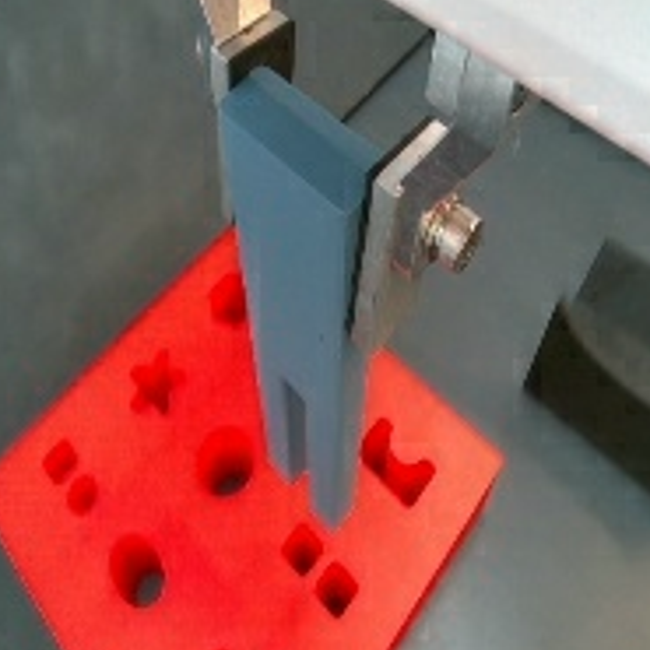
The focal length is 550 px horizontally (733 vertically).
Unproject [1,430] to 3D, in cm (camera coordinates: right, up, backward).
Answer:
(-23.4, -5.7, -37.6)

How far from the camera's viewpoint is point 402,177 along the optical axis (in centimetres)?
11.0

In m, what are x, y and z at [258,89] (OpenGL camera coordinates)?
(-0.016, 0.041, -0.130)

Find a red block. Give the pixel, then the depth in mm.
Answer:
[419, 490], 348 mm

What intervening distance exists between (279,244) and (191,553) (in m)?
0.208

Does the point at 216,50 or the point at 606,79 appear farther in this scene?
the point at 216,50

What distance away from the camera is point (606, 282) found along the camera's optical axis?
42.8 cm

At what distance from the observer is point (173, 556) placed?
30.0 centimetres

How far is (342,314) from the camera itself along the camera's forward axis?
13.5cm

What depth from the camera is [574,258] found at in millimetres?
468

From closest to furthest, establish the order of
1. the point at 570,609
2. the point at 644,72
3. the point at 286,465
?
the point at 644,72, the point at 286,465, the point at 570,609

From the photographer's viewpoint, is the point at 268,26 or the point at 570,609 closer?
the point at 268,26

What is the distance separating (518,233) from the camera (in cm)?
48.1

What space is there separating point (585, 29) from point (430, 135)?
0.154ft

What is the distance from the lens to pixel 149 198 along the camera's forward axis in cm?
43.7

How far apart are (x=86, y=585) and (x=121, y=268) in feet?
0.647

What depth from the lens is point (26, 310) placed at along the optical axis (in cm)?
38.4

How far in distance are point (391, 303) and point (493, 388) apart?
0.986 ft
